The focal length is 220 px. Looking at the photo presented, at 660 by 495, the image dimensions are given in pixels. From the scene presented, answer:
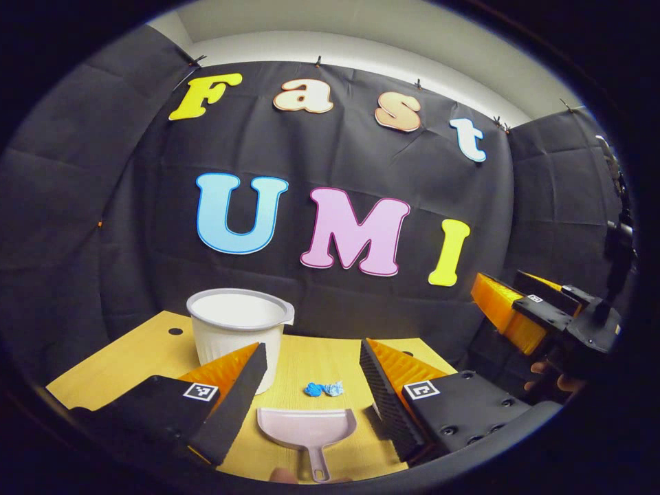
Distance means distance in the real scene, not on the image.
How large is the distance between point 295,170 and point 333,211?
19.3 centimetres

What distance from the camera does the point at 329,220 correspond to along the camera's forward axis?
675 millimetres

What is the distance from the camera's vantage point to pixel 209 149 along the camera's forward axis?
60.8cm

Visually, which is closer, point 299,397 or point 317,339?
point 299,397

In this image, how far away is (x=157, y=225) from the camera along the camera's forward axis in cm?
60.7

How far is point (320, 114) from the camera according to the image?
0.64m

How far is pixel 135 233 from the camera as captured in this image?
59.5 cm

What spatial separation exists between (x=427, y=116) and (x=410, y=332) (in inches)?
38.27

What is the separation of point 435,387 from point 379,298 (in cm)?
67.3

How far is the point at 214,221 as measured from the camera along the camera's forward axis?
630 mm

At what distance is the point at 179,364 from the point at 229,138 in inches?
32.08

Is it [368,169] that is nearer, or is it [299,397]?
[299,397]

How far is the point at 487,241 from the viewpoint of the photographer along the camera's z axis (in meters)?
0.75

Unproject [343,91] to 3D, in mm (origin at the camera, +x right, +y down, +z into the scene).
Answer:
(71, -682, 643)

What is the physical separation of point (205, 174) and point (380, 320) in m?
0.83

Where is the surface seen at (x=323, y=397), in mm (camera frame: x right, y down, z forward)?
(-5, 410, 415)

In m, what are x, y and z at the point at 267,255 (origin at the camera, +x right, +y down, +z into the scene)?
(-0.193, 0.028, 0.664)

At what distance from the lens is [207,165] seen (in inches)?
24.12

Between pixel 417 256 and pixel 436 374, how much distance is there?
680 millimetres

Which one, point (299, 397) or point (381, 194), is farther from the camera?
point (381, 194)

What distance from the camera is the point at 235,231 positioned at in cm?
64.1
